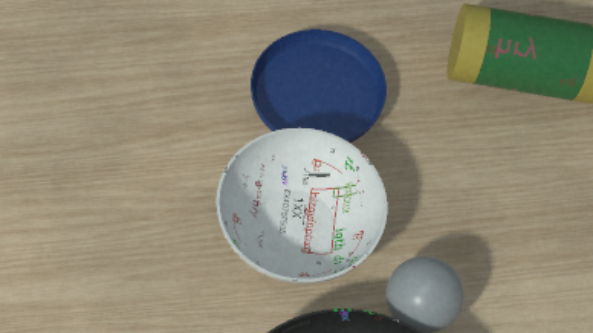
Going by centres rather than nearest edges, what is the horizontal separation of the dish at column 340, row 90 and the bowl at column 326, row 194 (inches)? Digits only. 3.6
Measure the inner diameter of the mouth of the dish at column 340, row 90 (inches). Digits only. 3.3
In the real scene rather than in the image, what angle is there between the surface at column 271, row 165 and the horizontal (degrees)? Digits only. 47
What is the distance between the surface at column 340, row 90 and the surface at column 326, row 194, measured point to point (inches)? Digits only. 3.0
